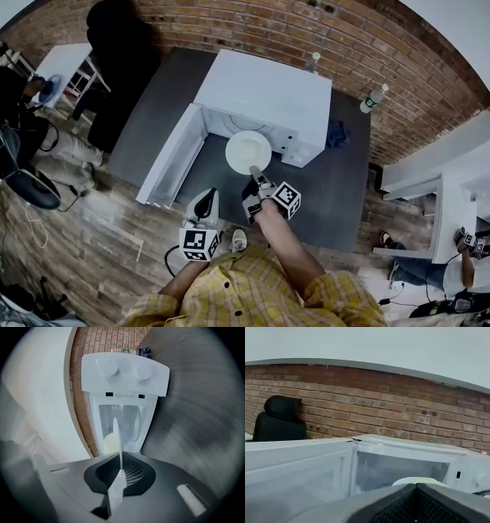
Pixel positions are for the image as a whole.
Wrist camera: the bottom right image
The image puts point [435, 327] at a depth of 66.7 cm.
Comparing how far point [446, 420] and point [359, 391] are from the camera, the nearer is point [446, 420].
In this image, the depth of point [468, 427] is roughly 69.9 cm.
